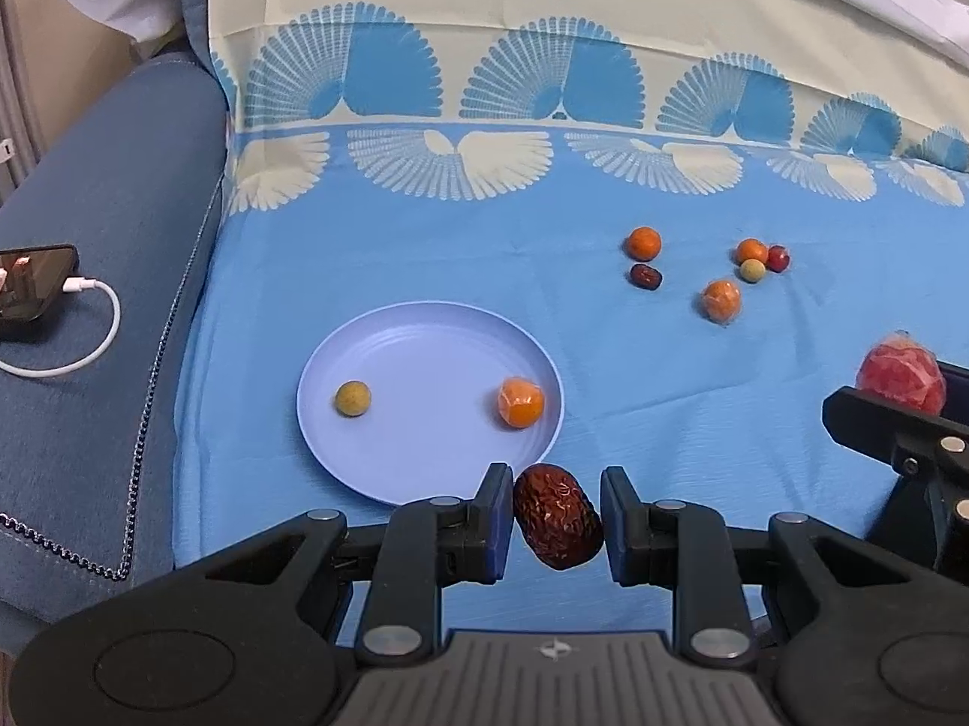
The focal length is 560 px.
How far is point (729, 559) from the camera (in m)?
0.082
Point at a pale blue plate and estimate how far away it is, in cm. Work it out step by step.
Location: (432, 364)
Endpoints: (297, 413), (562, 389)
Apparent span = √((562 - 297)² + (413 - 389)²) = 266 px
True span ≈ 19.9 cm
Depth = focal length · true span / apparent span = 560 · 19.9 / 266 = 41.9 cm
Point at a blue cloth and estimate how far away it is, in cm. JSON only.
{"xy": [132, 154], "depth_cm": 38.3}
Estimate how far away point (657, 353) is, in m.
0.499
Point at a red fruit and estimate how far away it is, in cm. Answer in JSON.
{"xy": [899, 371], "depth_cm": 15.1}
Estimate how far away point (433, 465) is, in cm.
37.9
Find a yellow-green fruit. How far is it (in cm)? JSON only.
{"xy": [353, 398], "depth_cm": 39.0}
